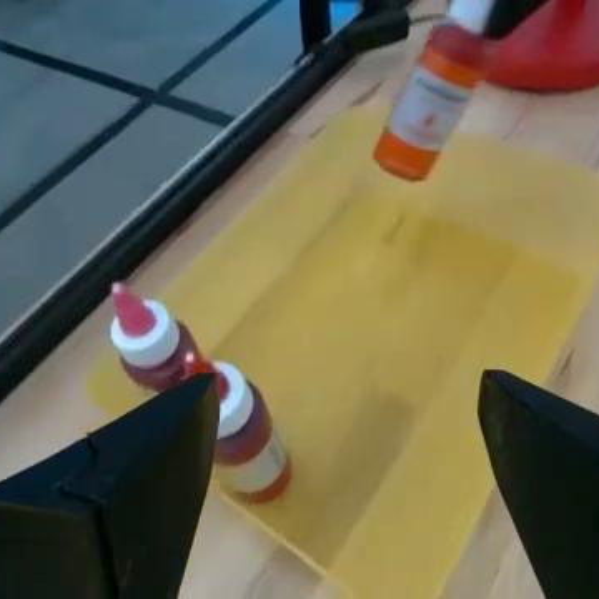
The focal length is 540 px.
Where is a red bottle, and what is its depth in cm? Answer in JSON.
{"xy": [153, 340], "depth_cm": 22.8}
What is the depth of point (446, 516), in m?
0.261
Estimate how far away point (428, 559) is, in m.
0.251
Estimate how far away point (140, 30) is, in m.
2.463
